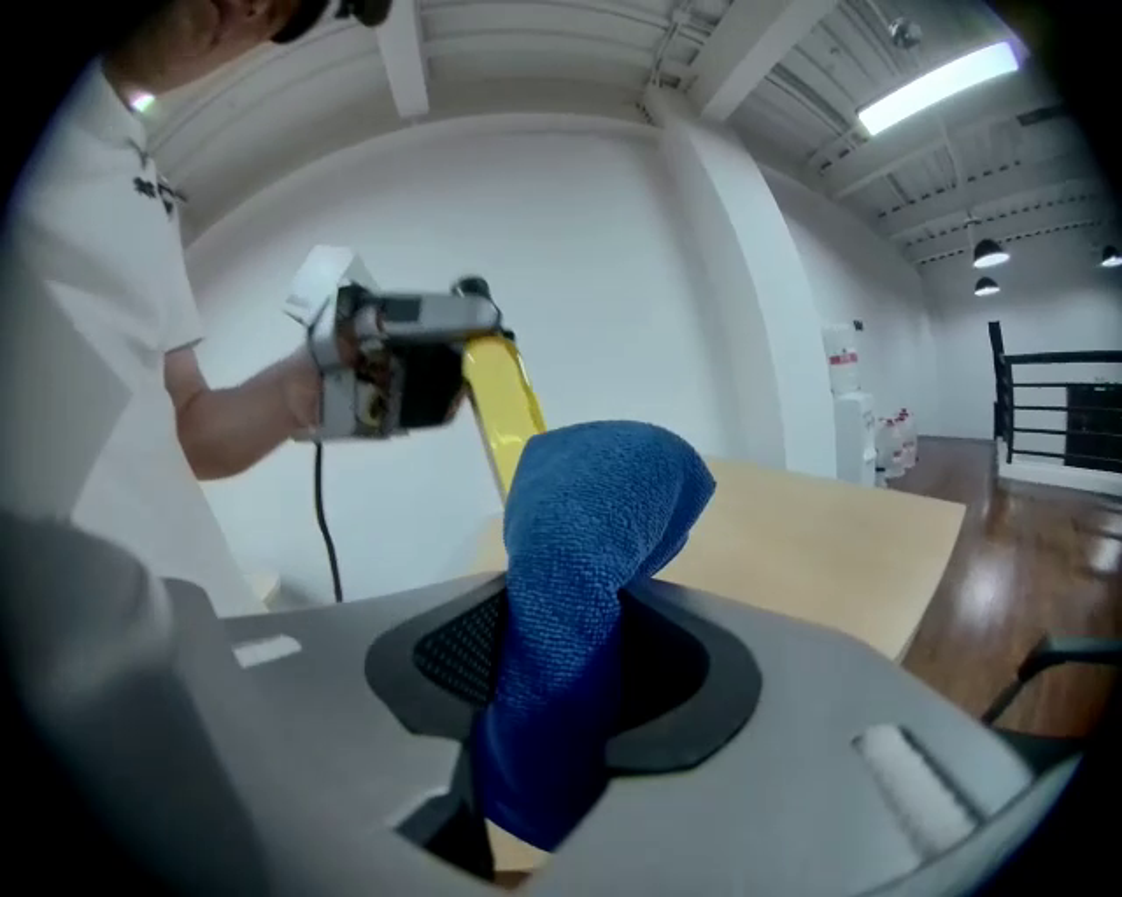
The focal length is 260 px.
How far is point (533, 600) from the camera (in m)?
0.08
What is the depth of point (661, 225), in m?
1.05
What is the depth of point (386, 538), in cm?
90.6
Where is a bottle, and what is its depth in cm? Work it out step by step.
Position in the image: (498, 402)
Endpoints: (478, 424), (539, 403)
Size in pixels = √((539 − 478)² + (424 − 403)²) = 65 px
True size ≈ 4.3 cm
Distance = focal length × true size / size in pixels = 260 × 4.3 / 65 = 17.2 cm
